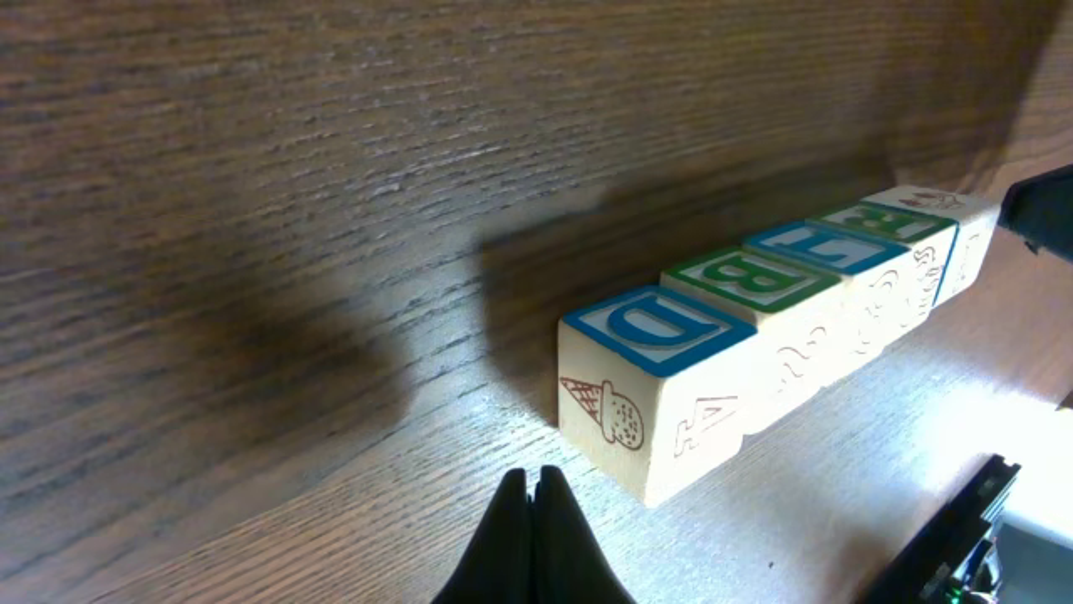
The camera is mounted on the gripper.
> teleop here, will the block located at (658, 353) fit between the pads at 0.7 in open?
No.
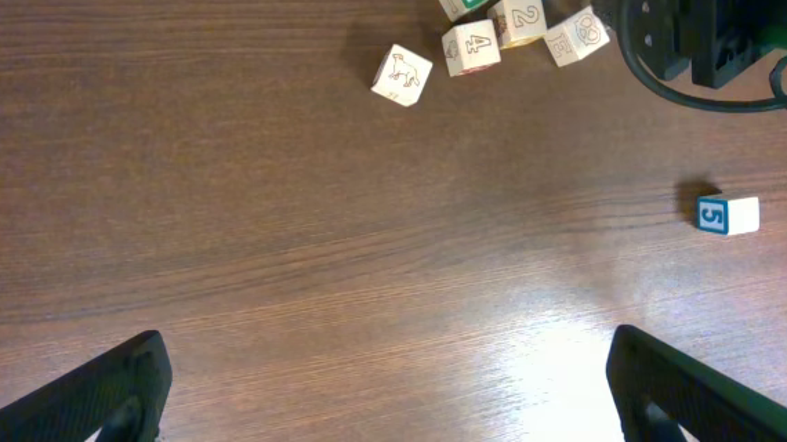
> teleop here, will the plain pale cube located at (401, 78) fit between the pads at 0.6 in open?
No.
